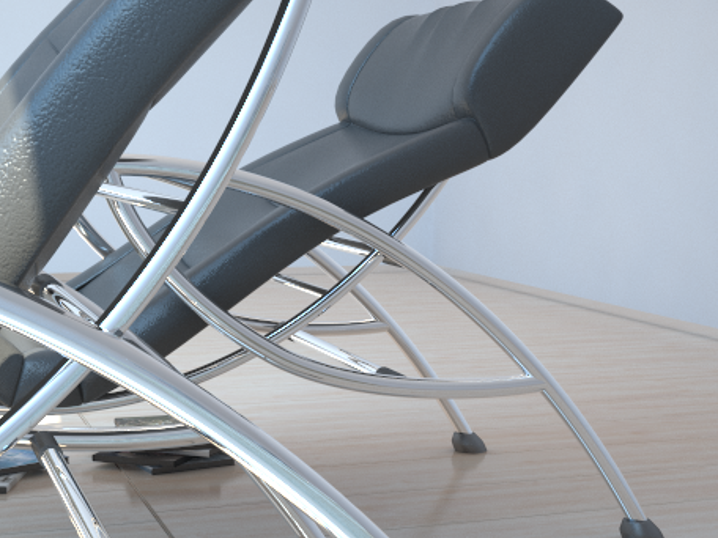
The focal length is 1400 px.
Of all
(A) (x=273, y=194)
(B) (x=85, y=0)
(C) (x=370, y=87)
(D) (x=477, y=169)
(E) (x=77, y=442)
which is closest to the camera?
(B) (x=85, y=0)

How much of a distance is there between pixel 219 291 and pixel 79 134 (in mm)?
1056

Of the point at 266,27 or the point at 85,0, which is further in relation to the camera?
the point at 266,27

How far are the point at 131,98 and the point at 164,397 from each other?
0.24 m

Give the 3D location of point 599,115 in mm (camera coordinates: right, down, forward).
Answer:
(979, -625, 5688)

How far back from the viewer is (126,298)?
115 cm

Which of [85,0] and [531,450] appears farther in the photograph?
[531,450]

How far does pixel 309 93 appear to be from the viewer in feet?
23.5

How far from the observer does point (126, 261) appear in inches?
105

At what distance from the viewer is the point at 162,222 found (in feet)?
9.01

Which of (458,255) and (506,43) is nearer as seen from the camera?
(506,43)

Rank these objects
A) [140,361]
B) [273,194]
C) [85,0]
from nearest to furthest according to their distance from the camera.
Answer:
[140,361] < [85,0] < [273,194]

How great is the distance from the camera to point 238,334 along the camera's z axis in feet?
6.98

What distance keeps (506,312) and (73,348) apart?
15.3ft

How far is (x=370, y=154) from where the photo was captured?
2484mm

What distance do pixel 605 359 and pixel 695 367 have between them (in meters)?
0.30

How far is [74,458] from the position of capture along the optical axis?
3042 millimetres

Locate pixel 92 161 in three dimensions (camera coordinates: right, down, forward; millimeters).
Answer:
(-214, -86, 1128)

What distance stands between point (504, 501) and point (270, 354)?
2.47 feet

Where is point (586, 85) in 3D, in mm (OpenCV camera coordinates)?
(943, -759, 5785)

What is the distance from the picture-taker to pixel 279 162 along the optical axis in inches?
108

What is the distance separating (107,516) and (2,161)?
157 cm

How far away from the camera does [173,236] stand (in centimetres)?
116
